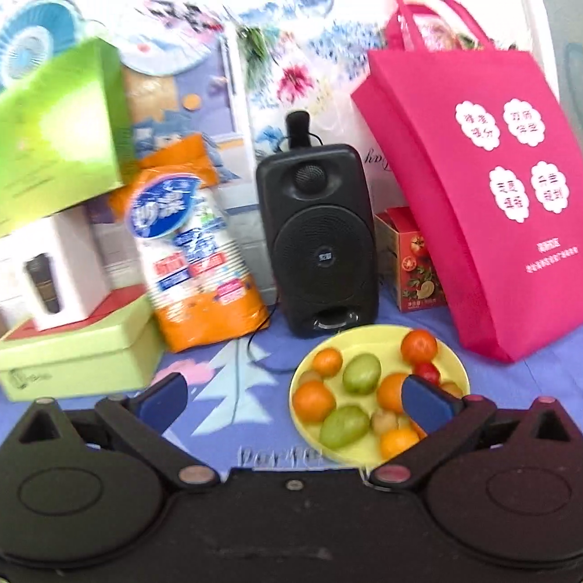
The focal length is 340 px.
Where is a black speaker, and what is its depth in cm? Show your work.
Pixel: (314, 201)
Endpoints: (268, 248), (373, 228)
Apparent span = √((373 − 268)² + (248 − 228)²) = 107 px
Actual span ≈ 12.2 cm
Distance = focal length × actual span ÷ apparent span = 340 × 12.2 ÷ 107 = 38.8 cm
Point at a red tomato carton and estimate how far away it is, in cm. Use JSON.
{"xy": [406, 268], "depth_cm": 40.6}
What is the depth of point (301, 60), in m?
0.377
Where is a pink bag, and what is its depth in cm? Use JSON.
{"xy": [476, 138], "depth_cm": 32.8}
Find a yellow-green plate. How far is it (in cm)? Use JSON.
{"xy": [381, 341], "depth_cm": 38.4}
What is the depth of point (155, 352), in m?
0.422
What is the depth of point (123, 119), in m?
0.353
